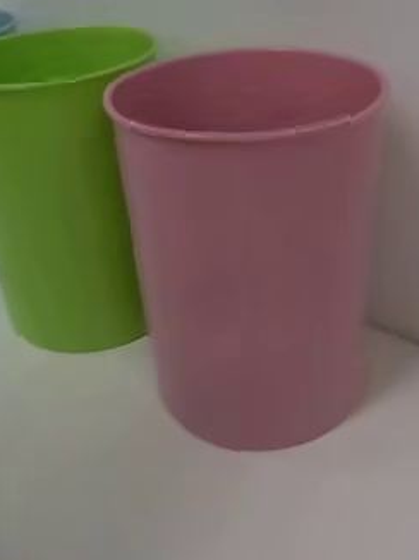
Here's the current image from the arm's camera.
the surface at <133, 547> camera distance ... 38.3 cm
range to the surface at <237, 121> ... 46.2 cm
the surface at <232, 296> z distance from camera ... 37.6 cm
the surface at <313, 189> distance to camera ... 34.2 cm
